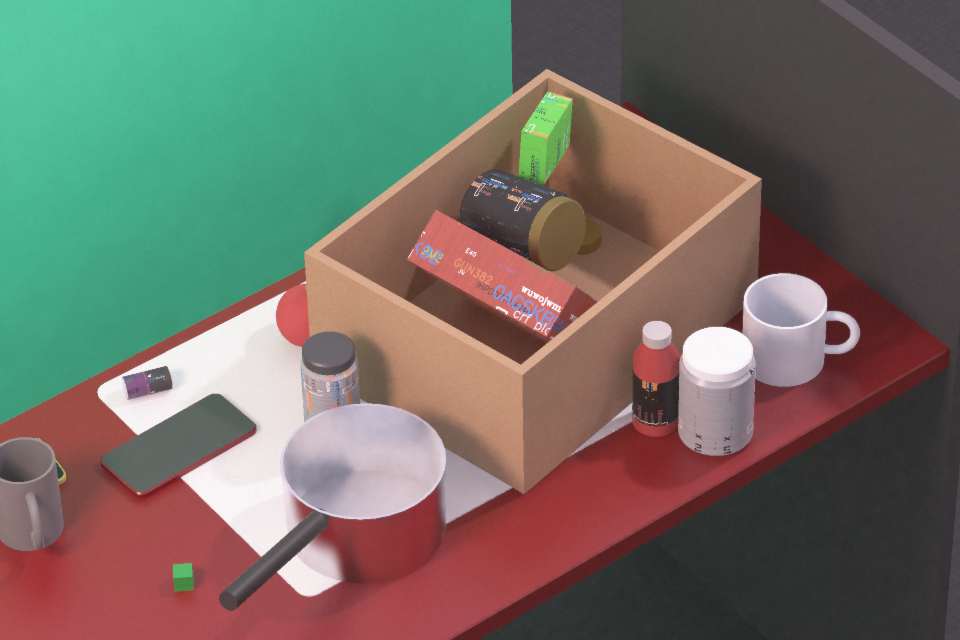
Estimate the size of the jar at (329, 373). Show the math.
Actual size ≈ 8.1 cm
Endpoints: (326, 331), (332, 408)
Size in the image = √((332 - 326)² + (408 - 331)²) = 77 px
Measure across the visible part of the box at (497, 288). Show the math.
Actual size ≈ 6.7 cm
Endpoints: (486, 309), (516, 254)
Size in the image = √((516 - 486)² + (309 - 254)²) = 63 px
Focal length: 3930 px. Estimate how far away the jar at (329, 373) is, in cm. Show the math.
Distance = focal length × actual size / size in the image = 3930 × 8.1 / 77 = 413.4 cm
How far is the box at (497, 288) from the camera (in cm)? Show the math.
Distance = focal length × actual size / size in the image = 3930 × 6.7 / 63 = 418.0 cm
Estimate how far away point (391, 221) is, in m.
4.233
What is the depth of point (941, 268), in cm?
421.6
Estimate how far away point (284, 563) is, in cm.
390.7
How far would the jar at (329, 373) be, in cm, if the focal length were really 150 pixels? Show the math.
Distance = focal length × actual size / size in the image = 150 × 8.1 / 77 = 15.8 cm
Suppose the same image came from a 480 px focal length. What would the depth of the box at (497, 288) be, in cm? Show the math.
Distance = focal length × actual size / size in the image = 480 × 6.7 / 63 = 51.0 cm
